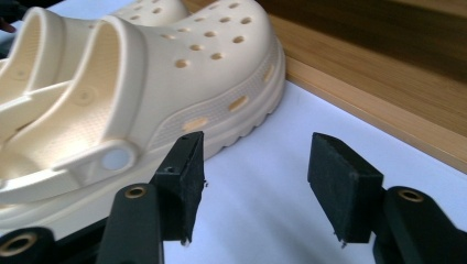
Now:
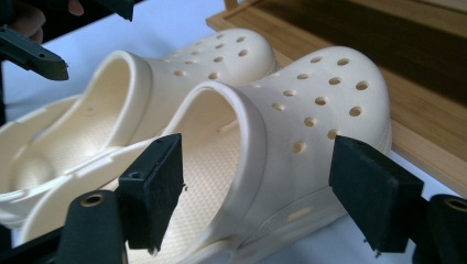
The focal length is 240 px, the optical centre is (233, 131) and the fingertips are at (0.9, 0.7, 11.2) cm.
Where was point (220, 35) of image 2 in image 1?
[140, 0]
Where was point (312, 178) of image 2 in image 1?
[197, 90]
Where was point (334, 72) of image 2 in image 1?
[225, 13]
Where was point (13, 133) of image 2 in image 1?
out of view
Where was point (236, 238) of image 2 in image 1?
[133, 139]
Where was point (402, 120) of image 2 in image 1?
[301, 58]
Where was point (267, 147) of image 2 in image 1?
[147, 60]
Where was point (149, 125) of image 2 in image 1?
[68, 72]
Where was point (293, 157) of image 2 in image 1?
[175, 71]
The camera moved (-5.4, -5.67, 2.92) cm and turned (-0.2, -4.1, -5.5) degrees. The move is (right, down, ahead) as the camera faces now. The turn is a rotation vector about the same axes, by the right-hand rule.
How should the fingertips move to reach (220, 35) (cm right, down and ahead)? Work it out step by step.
Match in image 1: (140, 0)
Lens distortion: small
With the camera's turn undone = (140, 0) rotated by (0.2, 4.1, 5.5) degrees = (172, -5)
Parallax in x = 172 - 220 = -48 px
Pixels from centre = 172 - 233 = -61 px
Depth = (focal length * move right - pixels from centre * move ahead) / parallax = (240 * (-5.4) - (-61) * 2.92) / (-48) = (-1296 - (-178.12)) / (-48) = -1117.88 / (-48) = 23.3 cm
Right of the camera = (x - centre x) * depth / focal length = (220 - 233) * 23.3 / 240 = -1.3 cm
Down from the camera = (y - centre y) * depth / focal length = (35 - 131) * 23.3 / 240 = -9.3 cm
Offset = (right, down, depth) - fingertips = (-1.3, -9.3, 23.3) - (0.9, 0.7, 11.2) = (-2.2, -10.0, 12.1) cm
Between the fingers? no
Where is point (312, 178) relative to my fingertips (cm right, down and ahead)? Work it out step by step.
Match in image 1: (197, 90)
Lens distortion: small
With the camera's turn undone = (197, 90) rotated by (0.2, 4.1, 5.5) degrees = (218, 87)
Parallax in x = 218 - 312 = -94 px
Pixels from centre = 218 - 233 = -15 px
Depth = (focal length * move right - pixels from centre * move ahead) / parallax = (240 * (-5.4) - (-15) * 2.92) / (-94) = (-1296 - (-43.8)) / (-94) = -1252.2 / (-94) = 13.3 cm
Right of the camera = (x - centre x) * depth / focal length = (312 - 233) * 13.3 / 240 = 4.4 cm
Down from the camera = (y - centre y) * depth / focal length = (178 - 131) * 13.3 / 240 = 2.6 cm
Offset = (right, down, depth) - fingertips = (4.4, 2.6, 13.3) - (0.9, 0.7, 11.2) = (3.5, 1.9, 2.1) cm
Between the fingers? no
